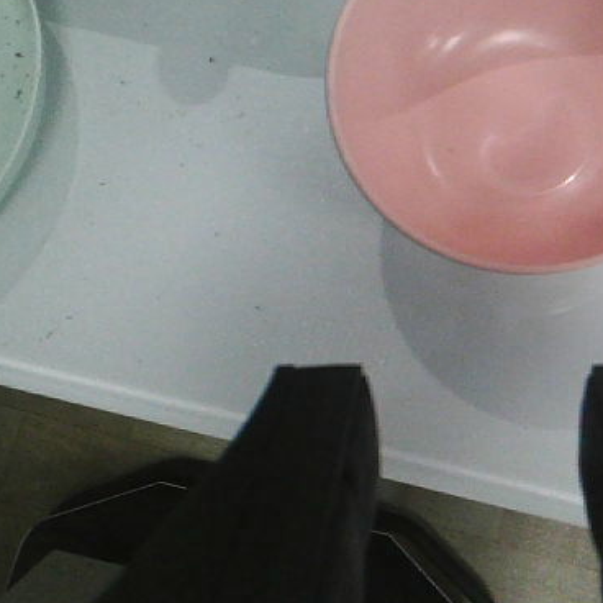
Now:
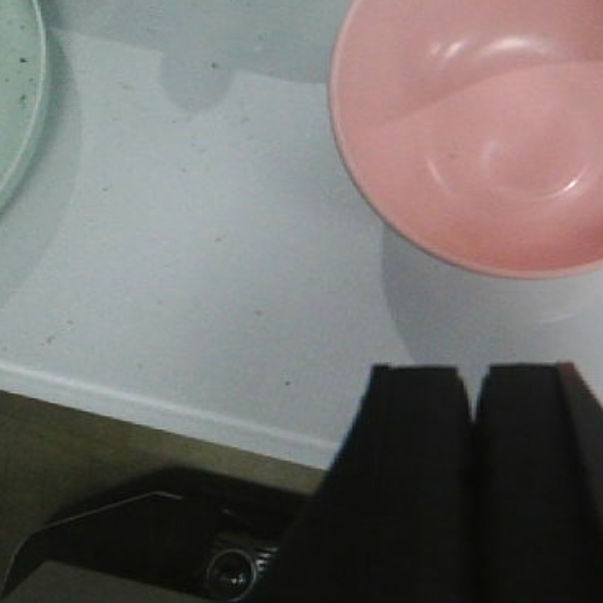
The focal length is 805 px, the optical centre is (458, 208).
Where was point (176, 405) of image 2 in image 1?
[175, 401]
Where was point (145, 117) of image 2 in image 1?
[142, 112]
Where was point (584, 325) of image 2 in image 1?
[583, 319]
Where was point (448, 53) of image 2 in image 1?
[446, 46]
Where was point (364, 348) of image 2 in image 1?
[364, 343]
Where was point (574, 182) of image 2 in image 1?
[573, 176]
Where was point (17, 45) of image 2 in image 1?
[12, 39]
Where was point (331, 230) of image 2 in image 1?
[330, 225]
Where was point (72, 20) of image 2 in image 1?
[68, 15]
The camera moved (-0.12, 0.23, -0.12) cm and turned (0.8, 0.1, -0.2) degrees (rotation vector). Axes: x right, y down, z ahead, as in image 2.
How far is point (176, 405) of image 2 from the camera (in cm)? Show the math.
In image 1: (175, 401)
Lens distortion: small
Corrected for the turn = (175, 401) rotated by (-0.8, -0.1, 0.2) degrees = (172, 412)
Disparity in y = 412 - 405 = 7 px, too small to triangulate
Depth ≈ 30.5 cm
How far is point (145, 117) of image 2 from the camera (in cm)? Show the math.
In image 1: (142, 112)
Lens distortion: small
Corrected for the turn = (142, 112) rotated by (-0.8, -0.1, 0.2) degrees = (141, 122)
Disparity in y = 122 - 117 = 5 px, too small to triangulate
Depth ≈ 33.5 cm
